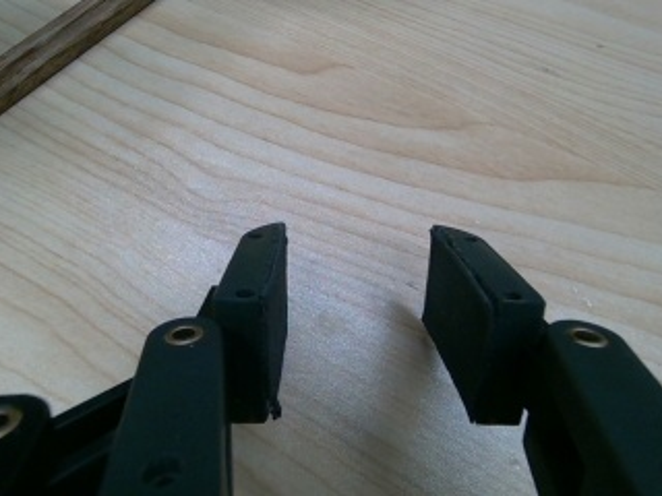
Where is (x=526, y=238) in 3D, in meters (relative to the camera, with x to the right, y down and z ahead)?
(0.056, -0.003, 0.130)

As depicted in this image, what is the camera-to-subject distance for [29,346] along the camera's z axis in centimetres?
9.8

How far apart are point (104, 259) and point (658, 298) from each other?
149 mm

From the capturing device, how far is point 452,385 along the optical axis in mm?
106

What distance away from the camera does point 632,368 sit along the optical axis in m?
0.061

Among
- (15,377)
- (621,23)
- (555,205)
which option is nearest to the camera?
(15,377)

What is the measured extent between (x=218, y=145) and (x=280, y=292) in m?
0.068

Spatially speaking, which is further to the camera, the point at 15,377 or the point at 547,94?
the point at 547,94

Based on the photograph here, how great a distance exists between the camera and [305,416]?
0.098 meters

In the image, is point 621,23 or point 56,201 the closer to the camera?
point 56,201

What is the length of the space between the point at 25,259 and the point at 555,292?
0.448ft

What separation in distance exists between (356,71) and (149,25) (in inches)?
2.99

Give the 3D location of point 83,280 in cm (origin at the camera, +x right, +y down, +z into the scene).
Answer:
(-6.0, 0.8, 10.8)

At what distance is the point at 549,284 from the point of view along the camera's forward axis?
0.123 metres

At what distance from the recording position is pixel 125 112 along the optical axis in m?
0.137

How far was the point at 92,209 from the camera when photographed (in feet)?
0.386

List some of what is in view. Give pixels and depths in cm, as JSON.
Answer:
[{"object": "bench", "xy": [505, 125], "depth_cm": 15.5}]

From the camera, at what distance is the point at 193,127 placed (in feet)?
0.448
